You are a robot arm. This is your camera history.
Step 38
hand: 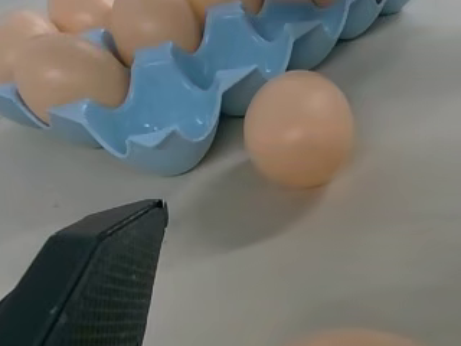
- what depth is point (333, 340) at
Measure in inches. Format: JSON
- {"result_in": 4.3}
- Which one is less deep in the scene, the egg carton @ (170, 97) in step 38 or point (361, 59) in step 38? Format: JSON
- {"result": "egg carton @ (170, 97) in step 38"}
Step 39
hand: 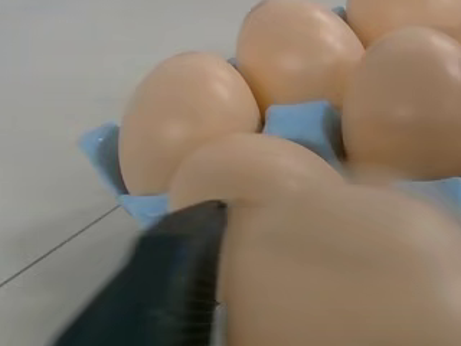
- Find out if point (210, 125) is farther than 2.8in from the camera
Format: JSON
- {"result": true}
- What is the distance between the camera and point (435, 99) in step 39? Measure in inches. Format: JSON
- {"result_in": 5.0}
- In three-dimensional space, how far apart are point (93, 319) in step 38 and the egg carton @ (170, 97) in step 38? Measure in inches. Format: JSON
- {"result_in": 6.6}
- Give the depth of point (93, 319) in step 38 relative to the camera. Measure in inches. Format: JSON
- {"result_in": 2.9}
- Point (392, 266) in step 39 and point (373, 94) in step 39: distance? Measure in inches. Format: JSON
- {"result_in": 3.1}
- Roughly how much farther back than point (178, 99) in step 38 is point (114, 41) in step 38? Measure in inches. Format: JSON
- {"result_in": 1.4}
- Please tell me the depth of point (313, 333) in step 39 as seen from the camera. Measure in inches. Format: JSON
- {"result_in": 2.6}
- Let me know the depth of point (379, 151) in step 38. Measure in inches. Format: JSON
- {"result_in": 8.1}
